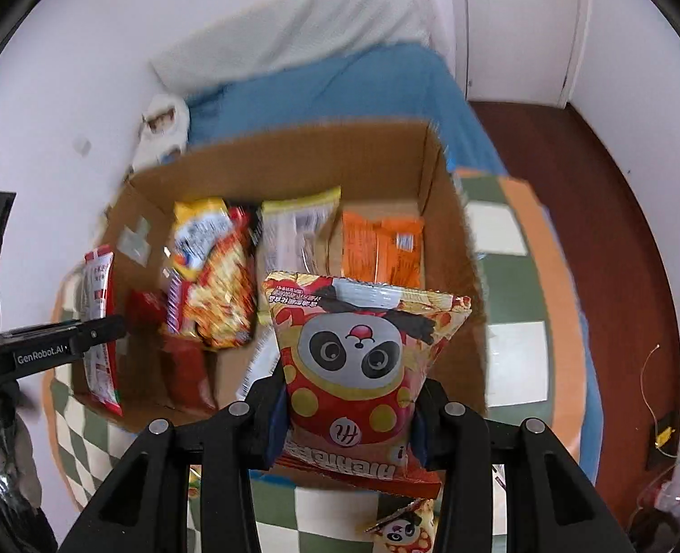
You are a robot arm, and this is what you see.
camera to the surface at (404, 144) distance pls Somewhere near 22.9 centimetres.
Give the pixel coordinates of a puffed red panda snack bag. (357, 347)
